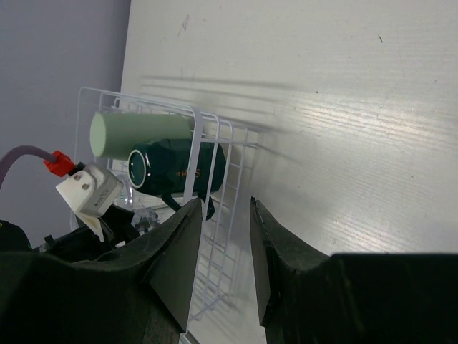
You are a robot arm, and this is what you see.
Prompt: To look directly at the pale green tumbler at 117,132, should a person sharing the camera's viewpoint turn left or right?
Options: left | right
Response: left

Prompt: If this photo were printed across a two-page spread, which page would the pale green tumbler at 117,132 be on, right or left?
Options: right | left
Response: left

